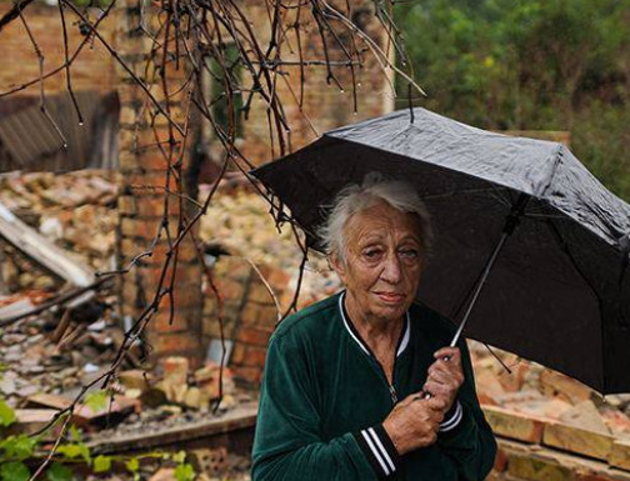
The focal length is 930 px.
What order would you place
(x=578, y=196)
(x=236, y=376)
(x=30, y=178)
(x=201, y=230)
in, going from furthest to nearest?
(x=30, y=178), (x=201, y=230), (x=236, y=376), (x=578, y=196)

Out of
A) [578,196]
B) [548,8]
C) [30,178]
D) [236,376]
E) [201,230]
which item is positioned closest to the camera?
[578,196]

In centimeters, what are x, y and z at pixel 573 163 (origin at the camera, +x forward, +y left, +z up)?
(205, -57, 17)

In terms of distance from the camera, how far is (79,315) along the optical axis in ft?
24.2

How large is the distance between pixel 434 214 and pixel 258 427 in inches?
28.5

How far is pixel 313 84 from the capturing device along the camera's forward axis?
13.6 m

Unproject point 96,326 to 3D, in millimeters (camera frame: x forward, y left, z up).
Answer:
(7179, 1682, -667)

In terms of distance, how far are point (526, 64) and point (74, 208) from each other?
14.2 m

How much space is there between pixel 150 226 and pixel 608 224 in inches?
188

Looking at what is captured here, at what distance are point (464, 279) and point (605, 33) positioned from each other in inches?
888

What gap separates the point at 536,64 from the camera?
21981 mm

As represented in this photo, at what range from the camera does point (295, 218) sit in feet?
7.90

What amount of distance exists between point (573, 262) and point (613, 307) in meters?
0.15

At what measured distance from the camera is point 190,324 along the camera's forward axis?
256 inches

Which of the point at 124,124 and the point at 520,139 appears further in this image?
the point at 124,124

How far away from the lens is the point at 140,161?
6251 mm

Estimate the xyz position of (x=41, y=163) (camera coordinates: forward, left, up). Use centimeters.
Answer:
(1504, 438, 124)

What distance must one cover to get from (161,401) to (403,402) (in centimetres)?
386

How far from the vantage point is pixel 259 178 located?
7.77ft

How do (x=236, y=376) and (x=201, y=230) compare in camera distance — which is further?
(x=201, y=230)

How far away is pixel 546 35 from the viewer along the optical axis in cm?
2290

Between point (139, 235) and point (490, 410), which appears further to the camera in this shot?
point (139, 235)

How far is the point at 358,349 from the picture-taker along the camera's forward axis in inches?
84.5
